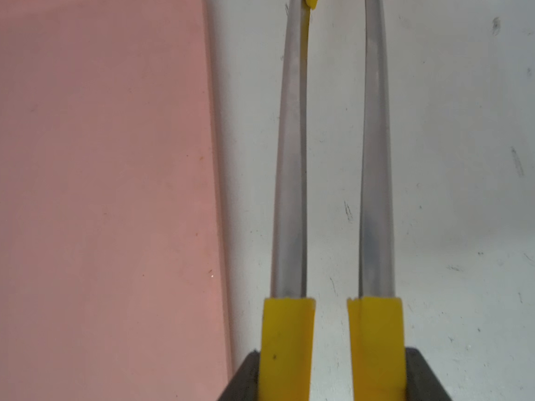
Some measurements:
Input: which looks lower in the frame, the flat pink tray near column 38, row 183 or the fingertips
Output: The fingertips.
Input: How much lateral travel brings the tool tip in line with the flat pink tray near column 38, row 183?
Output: 0.183 meters left.
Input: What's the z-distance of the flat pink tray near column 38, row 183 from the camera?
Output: 0.205 meters.
